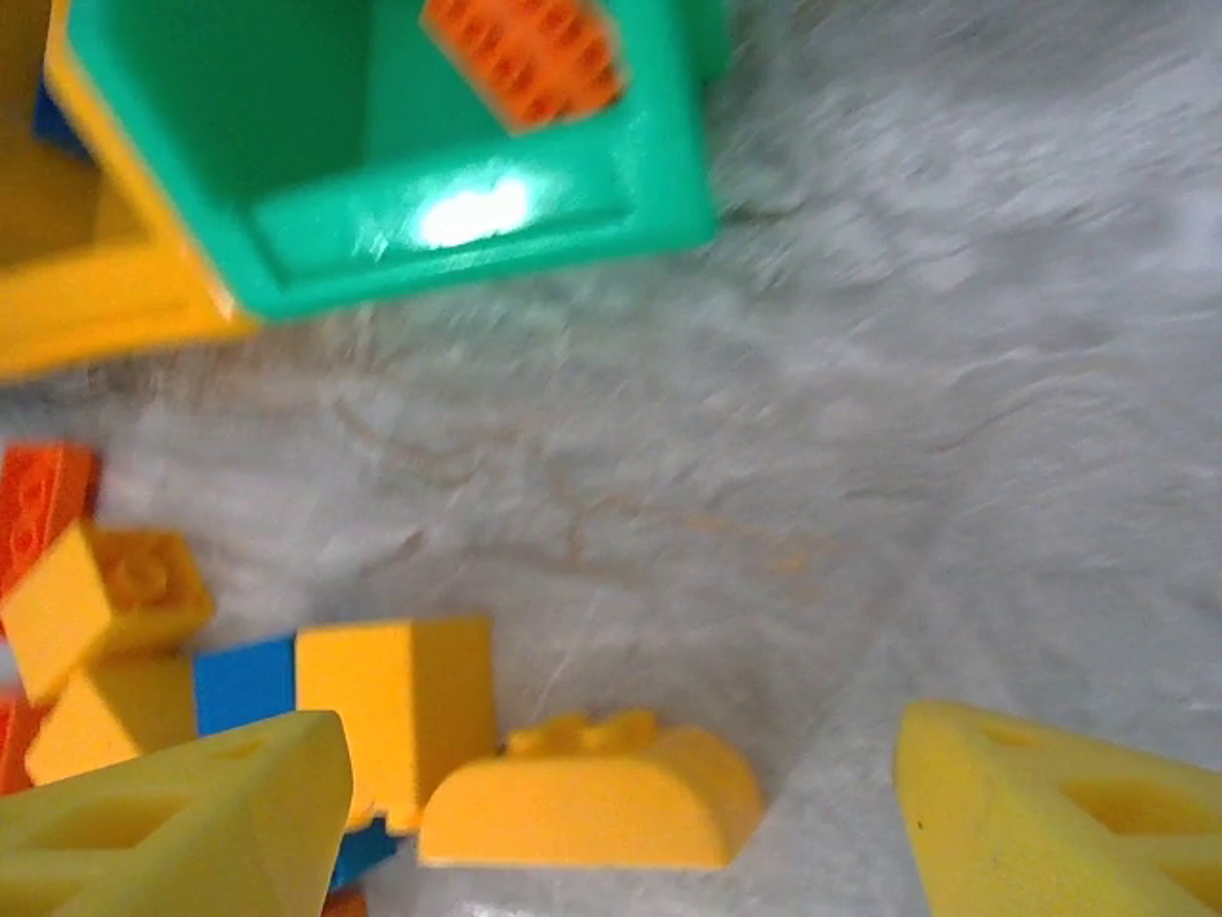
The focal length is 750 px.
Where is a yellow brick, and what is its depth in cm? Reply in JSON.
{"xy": [592, 795], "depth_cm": 13.5}
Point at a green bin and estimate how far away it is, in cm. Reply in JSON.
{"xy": [478, 211], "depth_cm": 15.6}
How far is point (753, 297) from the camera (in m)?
0.171
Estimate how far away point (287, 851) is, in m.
0.079
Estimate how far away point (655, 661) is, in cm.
16.7
